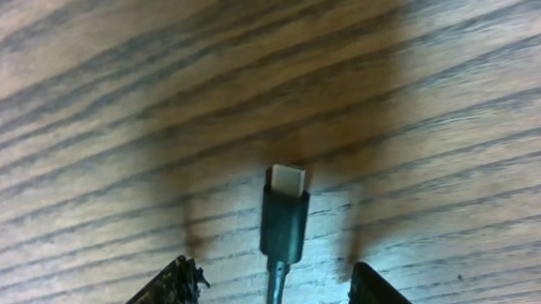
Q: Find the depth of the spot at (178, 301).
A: I'd say 7.8 centimeters.
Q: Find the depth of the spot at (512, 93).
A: I'd say 7.8 centimeters.
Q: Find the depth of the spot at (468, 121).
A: I'd say 8.2 centimeters.
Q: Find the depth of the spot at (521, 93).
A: I'd say 7.8 centimeters.
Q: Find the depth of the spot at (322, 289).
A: I'd say 10.6 centimeters.
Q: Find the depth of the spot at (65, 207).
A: I'd say 10.2 centimeters.
